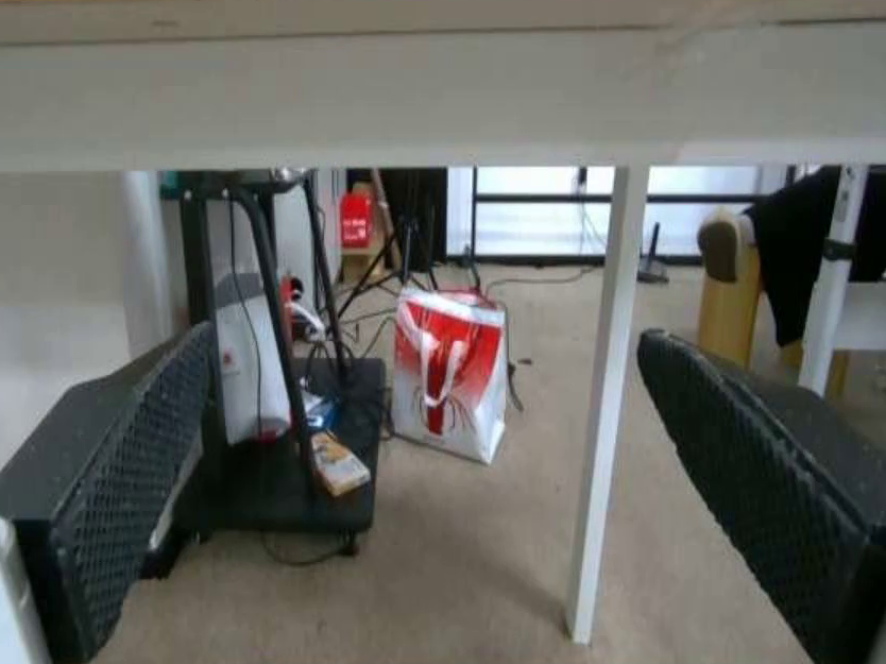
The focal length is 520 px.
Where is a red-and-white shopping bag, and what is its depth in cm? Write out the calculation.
Position in the image: (450, 380)
Edges: (394, 373), (507, 378)
Span in pixels = √((507 − 394)² + (378 − 373)²) = 113 px
Real span ≈ 30.1 cm
Distance from the camera = focal length × real span ÷ span in pixels = 520 × 30.1 ÷ 113 = 138.5 cm
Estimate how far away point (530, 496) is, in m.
1.25
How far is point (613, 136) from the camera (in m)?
0.24
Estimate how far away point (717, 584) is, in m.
1.00
